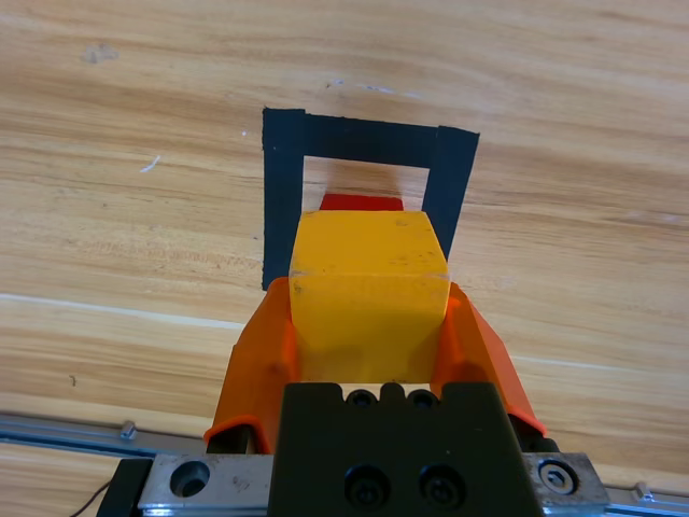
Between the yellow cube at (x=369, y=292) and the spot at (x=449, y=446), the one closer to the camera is the spot at (x=449, y=446).
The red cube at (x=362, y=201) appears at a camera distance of 0.216 m.
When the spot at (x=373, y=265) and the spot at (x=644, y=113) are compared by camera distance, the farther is the spot at (x=644, y=113).
